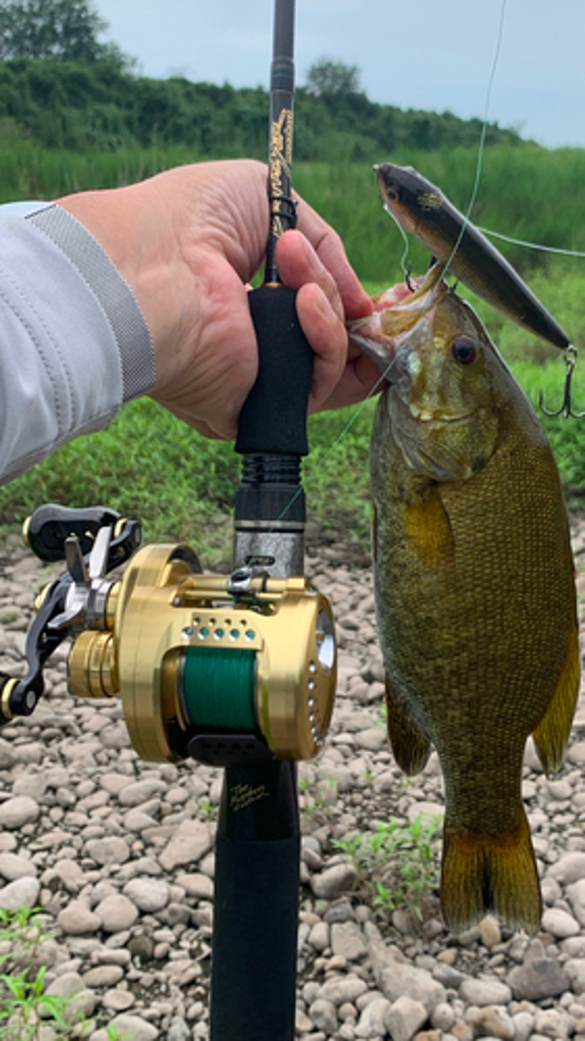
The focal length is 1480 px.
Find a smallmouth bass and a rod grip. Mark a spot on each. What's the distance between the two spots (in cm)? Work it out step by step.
Smallmouth bass: at (469, 590), depth ≈ 45.2 cm
Rod grip: at (277, 377), depth ≈ 44.8 cm
Gap across the image ≈ 8.7 cm
Depth gap = 45.2 - 44.8 = 0.4 cm
Straight-line distance = √(gap across the image² + depth gap²) = √(8.7² + 0.4²) = 8.7 cm
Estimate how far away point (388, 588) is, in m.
0.462
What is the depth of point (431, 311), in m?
0.468
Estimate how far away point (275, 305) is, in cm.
45.1
